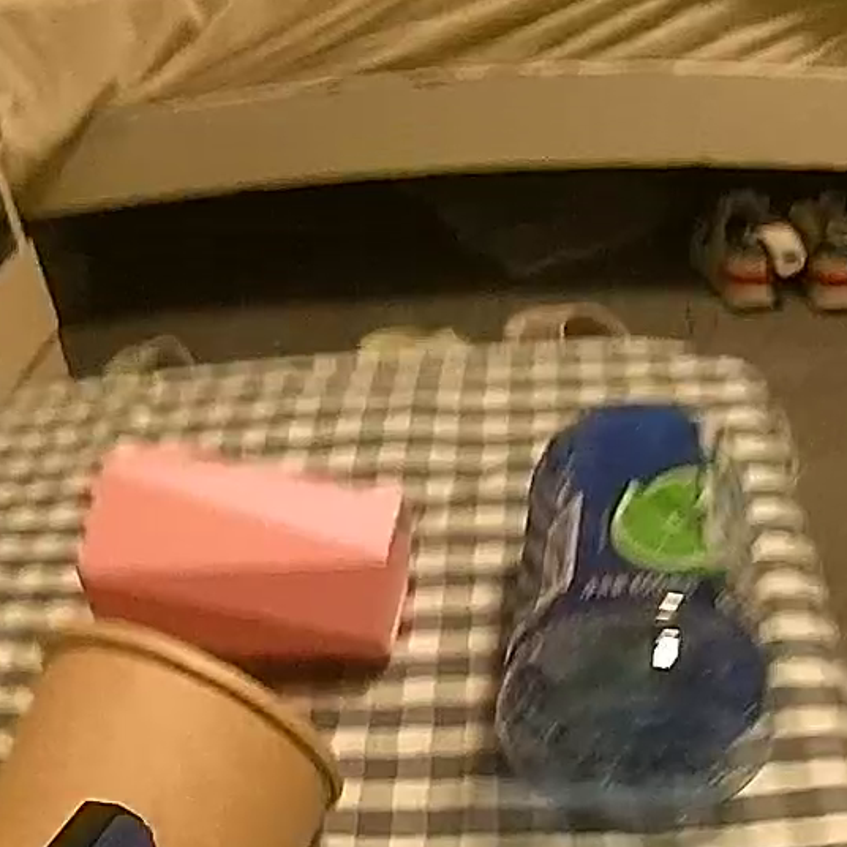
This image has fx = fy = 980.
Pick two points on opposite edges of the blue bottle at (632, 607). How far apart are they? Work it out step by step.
True size ≈ 12.4 cm
Opposite edges: (632, 403), (632, 825)
Apparent size = 825 - 403 = 422 px
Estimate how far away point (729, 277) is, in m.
1.421
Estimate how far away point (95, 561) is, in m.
0.268
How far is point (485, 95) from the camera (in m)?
1.183
